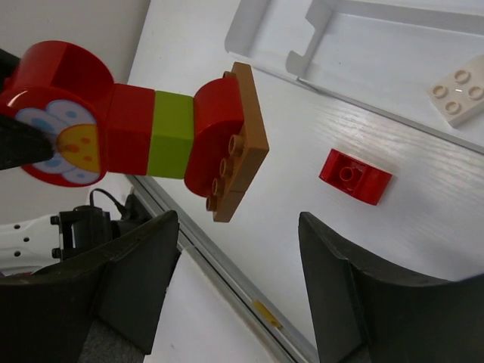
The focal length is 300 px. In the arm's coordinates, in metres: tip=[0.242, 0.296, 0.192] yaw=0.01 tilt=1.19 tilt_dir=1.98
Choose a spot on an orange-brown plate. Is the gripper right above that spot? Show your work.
Orange-brown plate: pixel (243, 140)
Spot straight below the gripper: (372, 221)
Error right in the image ≈ 0.019 m (measured in the arm's xy plane; from this camera angle, the point appears left of the landing spot)
Error up in the image ≈ 0.033 m
Image right, in the arm's axes = (cos(yaw), sin(yaw)) = (cos(0.01), sin(0.01)) = (1.000, 0.010)
Image up, in the arm's axes = (-sin(yaw), cos(yaw)) = (-0.010, 1.000)
Move = error right * image right + error up * image up = 0.019 * (1.000, 0.010) + 0.033 * (-0.010, 1.000) = (0.019, 0.033) m
New position = tip + move = (0.242, 0.296) + (0.019, 0.033) = (0.261, 0.329) m
Distance to move = sqrt(0.019^2 + 0.033^2) = 0.038 m
Lined up (within 0.02 m)? 0.038 >= 0.02, so no
